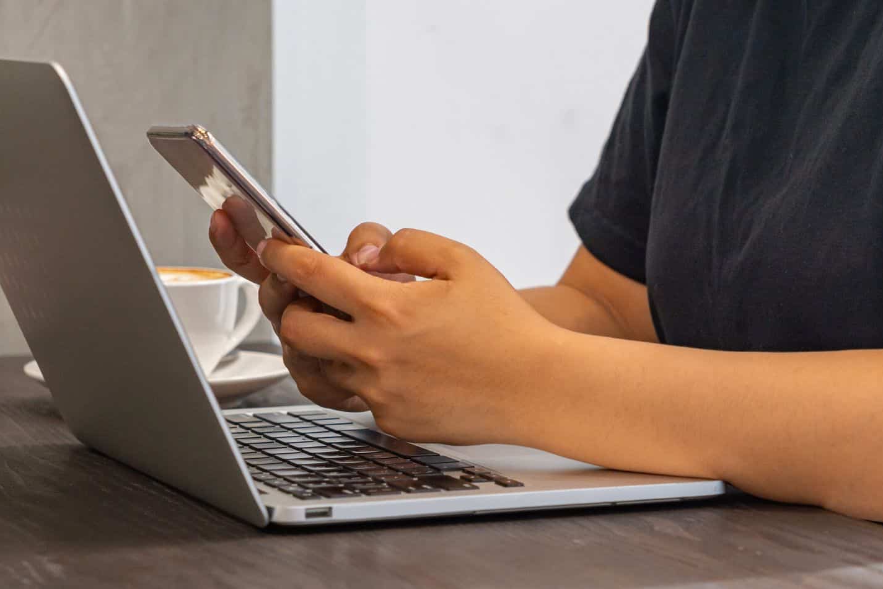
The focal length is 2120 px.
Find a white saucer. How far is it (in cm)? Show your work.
Position in the image: (227, 374)
Edges: (28, 374), (287, 374)
Span in the image = 287 - 28 = 259 px
True span ≈ 16.4 cm
Distance from the camera = focal length · true span / span in the image = 2120 · 16.4 / 259 = 134.2 cm
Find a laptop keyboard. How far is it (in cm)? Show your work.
Position in the image: (346, 459)
Edges: (232, 435), (522, 483)
Span in the image = √((522 - 232)² + (483 - 435)²) = 294 px
True span ≈ 13.8 cm
Distance from the camera = focal length · true span / span in the image = 2120 · 13.8 / 294 = 99.5 cm
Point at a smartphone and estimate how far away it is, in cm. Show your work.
Position in the image: (227, 185)
Edges: (157, 126), (325, 252)
Span in the image = √((325 - 157)² + (252 - 126)²) = 210 px
True span ≈ 9.8 cm
Distance from the camera = focal length · true span / span in the image = 2120 · 9.8 / 210 = 98.9 cm
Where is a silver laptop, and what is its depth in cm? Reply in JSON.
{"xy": [150, 348], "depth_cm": 90.9}
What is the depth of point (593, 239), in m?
1.361
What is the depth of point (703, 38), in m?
1.261
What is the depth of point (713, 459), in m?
0.962
